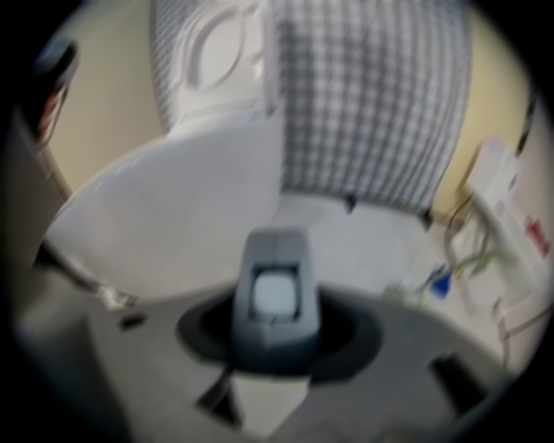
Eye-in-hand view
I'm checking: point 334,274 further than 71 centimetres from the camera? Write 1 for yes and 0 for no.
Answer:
0
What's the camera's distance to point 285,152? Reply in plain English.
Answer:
The distance between the lens and point 285,152 is 62.8 centimetres.
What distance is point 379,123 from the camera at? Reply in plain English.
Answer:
Measured from the camera, point 379,123 is 40.2 centimetres away.
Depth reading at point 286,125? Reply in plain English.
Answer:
The camera is separated from point 286,125 by 52.9 centimetres.
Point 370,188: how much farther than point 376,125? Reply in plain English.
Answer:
The extra depth of point 370,188 over point 376,125 is 20.8 centimetres.
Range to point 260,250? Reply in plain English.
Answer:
The camera is separated from point 260,250 by 9.2 centimetres.
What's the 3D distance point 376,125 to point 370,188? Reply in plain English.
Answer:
Measured in 3D, the distance from point 376,125 to point 370,188 is 32.7 centimetres.
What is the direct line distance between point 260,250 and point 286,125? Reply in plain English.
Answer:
Measured in 3D, the distance from point 260,250 to point 286,125 is 63.7 centimetres.
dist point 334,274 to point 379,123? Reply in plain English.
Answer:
The direct distance between point 334,274 and point 379,123 works out to 66.3 centimetres.
